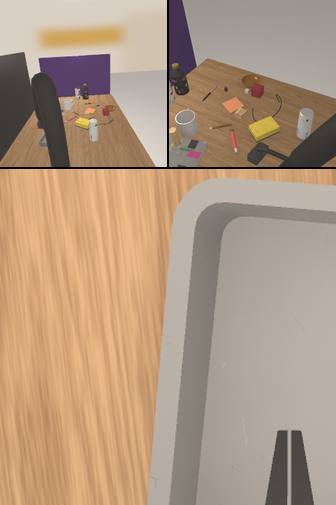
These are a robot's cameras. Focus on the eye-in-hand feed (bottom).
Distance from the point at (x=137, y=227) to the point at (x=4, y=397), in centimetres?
About 8.5 centimetres, straight-line.
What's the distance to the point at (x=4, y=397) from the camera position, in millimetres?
The point at (x=4, y=397) sits about 202 millimetres away.
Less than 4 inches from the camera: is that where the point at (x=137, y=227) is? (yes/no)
no
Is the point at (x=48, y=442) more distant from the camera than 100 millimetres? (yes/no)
yes
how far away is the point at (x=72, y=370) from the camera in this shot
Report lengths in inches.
That's 7.5 inches.
